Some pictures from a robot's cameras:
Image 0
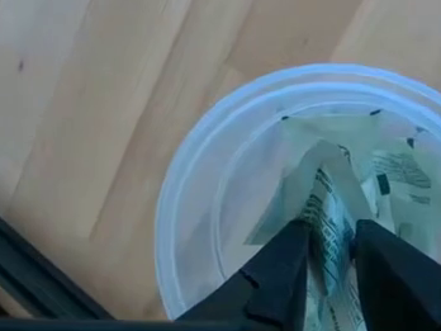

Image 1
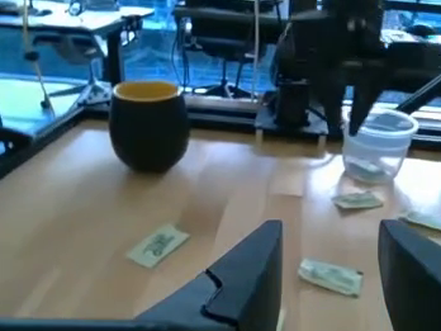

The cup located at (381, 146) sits 526 millimeters from the camera.
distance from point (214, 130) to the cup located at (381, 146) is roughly 297 millimeters
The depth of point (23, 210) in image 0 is 283 millimeters.
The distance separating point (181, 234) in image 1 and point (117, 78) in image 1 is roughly 2029 millimeters.
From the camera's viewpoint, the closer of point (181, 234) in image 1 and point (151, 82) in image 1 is point (181, 234) in image 1.
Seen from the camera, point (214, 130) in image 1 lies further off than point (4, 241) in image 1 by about 275 millimeters.
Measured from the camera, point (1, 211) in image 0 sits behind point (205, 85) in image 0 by 75 millimeters.
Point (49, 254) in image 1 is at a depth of 428 millimeters.
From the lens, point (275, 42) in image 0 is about 198 millimeters away.
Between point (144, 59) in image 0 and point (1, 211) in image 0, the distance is 147 millimeters.
